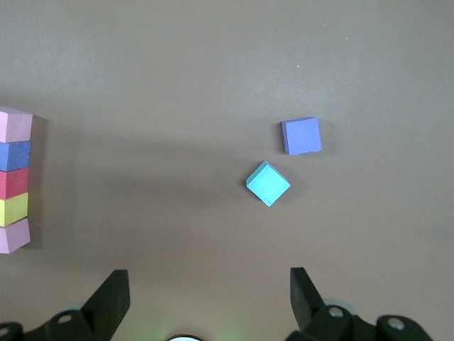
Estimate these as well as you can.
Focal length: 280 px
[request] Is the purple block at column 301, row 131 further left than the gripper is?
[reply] no
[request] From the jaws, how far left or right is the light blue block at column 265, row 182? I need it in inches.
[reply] Roughly 3.3 in right.
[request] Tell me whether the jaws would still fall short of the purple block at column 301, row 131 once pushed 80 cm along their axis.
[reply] no
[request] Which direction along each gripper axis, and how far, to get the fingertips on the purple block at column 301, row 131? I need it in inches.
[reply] You'd move 5.8 in right, 3.6 in up and 13.7 in forward.
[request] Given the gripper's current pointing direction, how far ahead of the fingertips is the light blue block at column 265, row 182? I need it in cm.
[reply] 36.2 cm or so.
